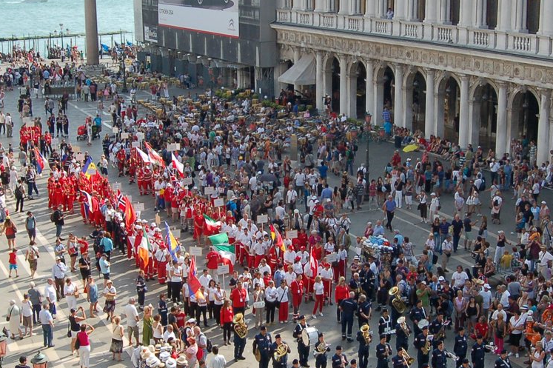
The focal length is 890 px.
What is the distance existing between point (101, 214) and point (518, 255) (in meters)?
13.6

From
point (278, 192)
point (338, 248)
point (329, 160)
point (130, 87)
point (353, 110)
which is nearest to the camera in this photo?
point (338, 248)

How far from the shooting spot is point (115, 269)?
27.0 metres

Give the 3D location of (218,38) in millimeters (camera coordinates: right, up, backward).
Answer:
(-3635, 9176, -56456)

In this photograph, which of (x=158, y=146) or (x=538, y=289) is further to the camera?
(x=158, y=146)

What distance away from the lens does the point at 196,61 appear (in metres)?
60.9

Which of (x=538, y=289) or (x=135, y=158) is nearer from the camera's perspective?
(x=538, y=289)

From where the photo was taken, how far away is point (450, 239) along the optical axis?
2742cm

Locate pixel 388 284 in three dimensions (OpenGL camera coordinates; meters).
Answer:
(2.92, -2.63, -23.25)

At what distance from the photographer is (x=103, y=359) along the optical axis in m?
21.2

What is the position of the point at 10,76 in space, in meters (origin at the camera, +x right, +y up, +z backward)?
(-18.39, 7.45, -62.46)

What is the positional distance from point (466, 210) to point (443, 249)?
424 cm

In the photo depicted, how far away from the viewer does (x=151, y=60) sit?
6743cm

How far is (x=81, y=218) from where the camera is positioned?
32.4m

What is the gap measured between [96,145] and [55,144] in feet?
6.71

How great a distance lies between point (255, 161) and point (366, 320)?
51.9ft

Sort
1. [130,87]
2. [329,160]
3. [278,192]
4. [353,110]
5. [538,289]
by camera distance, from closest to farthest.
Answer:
[538,289], [278,192], [329,160], [353,110], [130,87]

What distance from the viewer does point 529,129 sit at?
3717 centimetres

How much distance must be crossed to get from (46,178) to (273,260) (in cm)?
1647

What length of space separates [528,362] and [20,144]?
30.0 meters

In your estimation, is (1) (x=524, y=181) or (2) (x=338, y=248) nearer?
(2) (x=338, y=248)

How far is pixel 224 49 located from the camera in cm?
5601

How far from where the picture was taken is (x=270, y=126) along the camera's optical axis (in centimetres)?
4354
